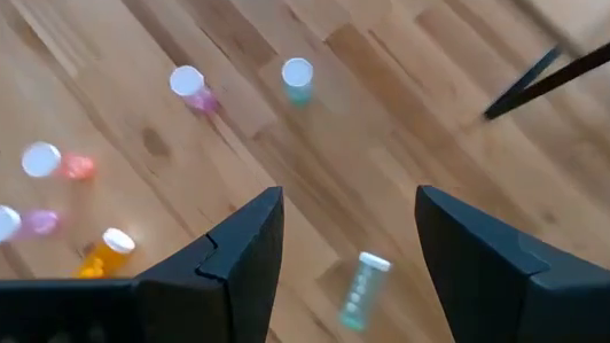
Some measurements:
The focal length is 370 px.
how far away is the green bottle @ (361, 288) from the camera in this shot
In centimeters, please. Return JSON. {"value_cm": 35.0}
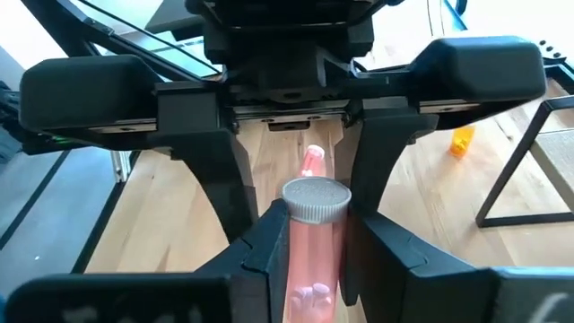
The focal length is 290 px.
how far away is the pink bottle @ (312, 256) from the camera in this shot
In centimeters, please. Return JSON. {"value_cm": 10.1}
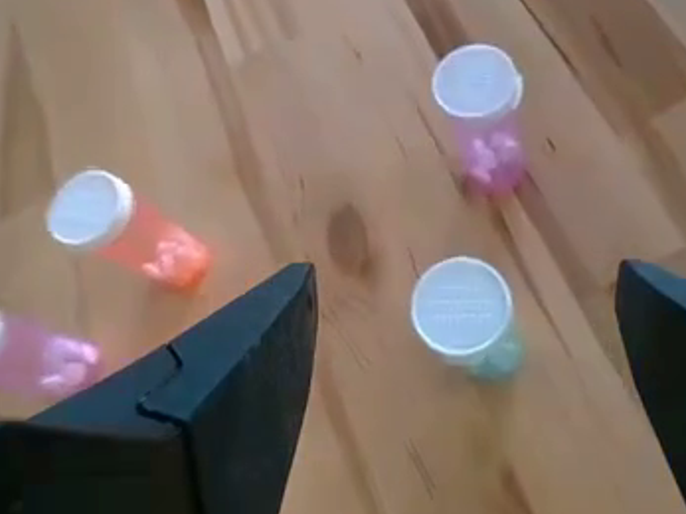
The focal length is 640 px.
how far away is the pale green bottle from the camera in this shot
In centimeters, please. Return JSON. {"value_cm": 16.7}
